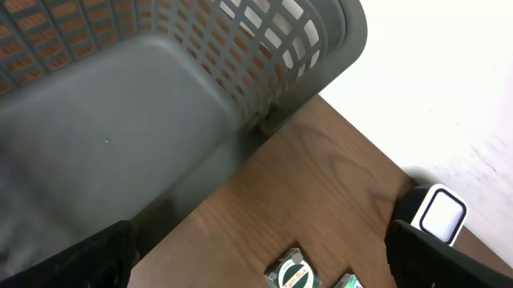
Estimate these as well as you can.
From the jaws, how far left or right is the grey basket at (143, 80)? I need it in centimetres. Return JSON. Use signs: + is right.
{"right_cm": -17}
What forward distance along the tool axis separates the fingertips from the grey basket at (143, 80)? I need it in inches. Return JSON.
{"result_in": 13}
